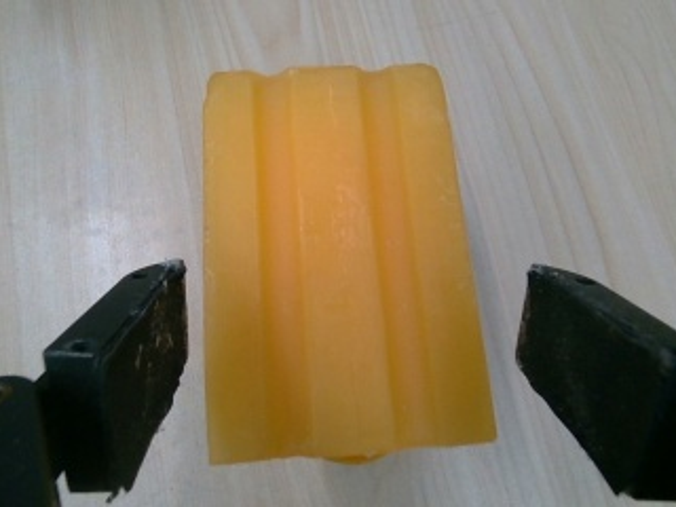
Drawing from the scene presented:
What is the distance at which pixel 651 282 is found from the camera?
22.1 centimetres

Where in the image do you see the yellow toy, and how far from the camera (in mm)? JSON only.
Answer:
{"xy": [347, 263], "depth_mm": 121}

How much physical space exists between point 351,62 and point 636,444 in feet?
0.690

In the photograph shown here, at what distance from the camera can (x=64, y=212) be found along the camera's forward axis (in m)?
0.205

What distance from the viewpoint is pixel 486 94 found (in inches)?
9.31

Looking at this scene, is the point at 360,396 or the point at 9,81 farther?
the point at 9,81

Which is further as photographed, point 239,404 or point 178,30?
point 178,30

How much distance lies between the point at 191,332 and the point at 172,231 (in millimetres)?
47

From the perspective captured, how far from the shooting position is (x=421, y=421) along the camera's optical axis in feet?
0.374

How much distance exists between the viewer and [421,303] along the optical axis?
0.120 metres

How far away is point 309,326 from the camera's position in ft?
0.381

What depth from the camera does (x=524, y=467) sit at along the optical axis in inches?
7.75

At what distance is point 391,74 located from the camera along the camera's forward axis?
136mm

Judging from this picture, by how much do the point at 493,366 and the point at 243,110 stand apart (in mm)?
151

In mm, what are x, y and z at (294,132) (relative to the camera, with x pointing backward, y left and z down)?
(-130, 13, -35)

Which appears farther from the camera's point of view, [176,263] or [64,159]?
[64,159]

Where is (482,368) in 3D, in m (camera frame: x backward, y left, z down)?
(-0.117, -0.036, 0.029)
